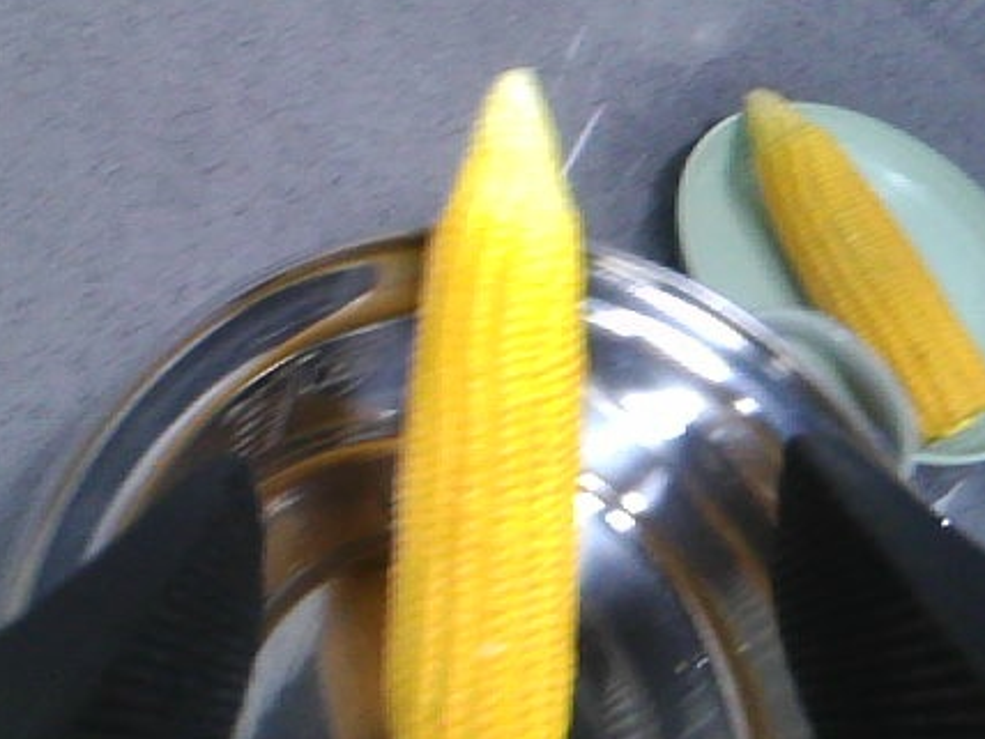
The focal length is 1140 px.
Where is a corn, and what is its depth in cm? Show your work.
Location: (857, 265)
Endpoints: (746, 105), (967, 425)
Size in pixels = √((967 − 746)² + (425 − 105)²) = 389 px
Physical size ≈ 17.8 cm
Depth = focal length × physical size ÷ size in pixels = 1140 × 17.8 ÷ 389 = 52.2 cm
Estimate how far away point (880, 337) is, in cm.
49.7
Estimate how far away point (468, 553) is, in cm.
27.8
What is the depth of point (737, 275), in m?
0.530
